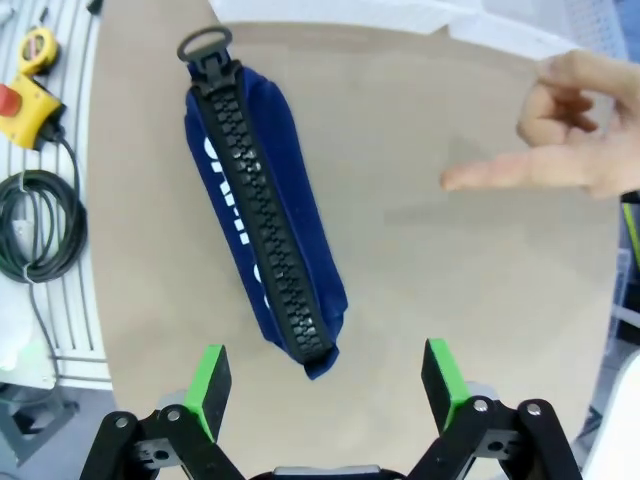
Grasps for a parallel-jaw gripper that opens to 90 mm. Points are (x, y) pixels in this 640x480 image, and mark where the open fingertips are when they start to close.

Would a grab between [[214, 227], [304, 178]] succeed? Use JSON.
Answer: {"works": true}

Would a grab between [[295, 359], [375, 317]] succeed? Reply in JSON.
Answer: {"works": false, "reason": "off_balance"}

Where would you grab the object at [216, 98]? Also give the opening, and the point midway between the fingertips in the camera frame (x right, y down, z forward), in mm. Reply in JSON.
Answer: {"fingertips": [[205, 214], [320, 204]], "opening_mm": 74, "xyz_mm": [-37, -24, 230]}

